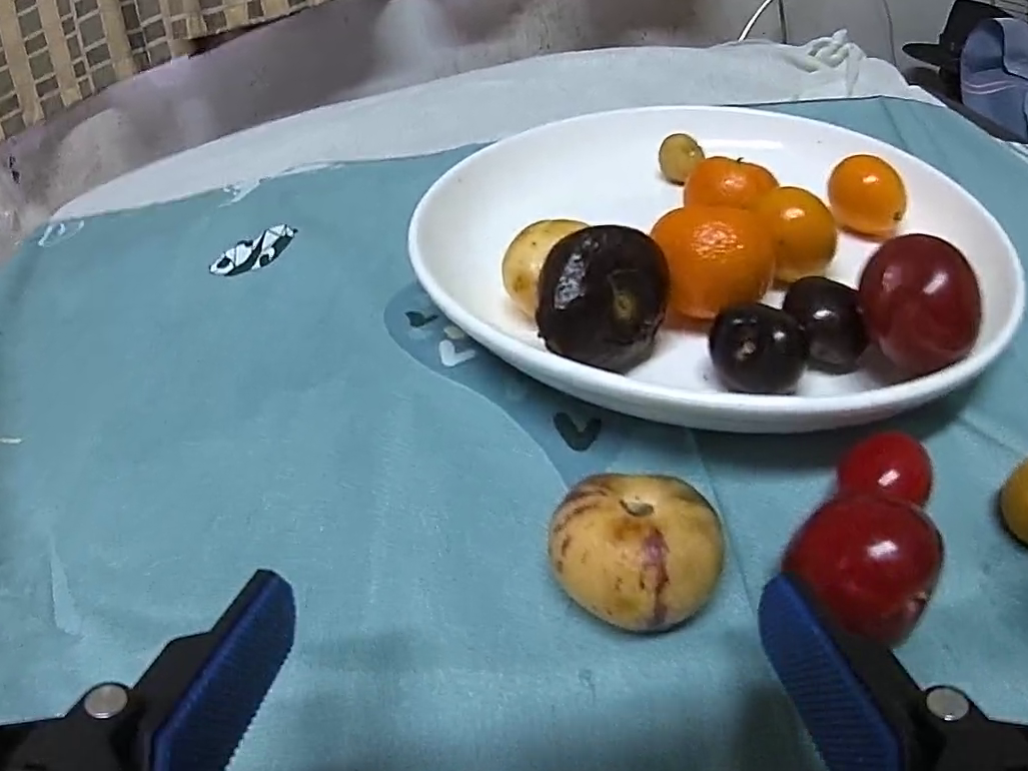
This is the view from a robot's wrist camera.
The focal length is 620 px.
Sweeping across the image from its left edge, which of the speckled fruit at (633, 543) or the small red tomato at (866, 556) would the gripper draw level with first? the speckled fruit
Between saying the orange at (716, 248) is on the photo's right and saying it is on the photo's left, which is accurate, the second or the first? the first
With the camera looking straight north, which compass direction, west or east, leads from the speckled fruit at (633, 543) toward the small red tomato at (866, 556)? east
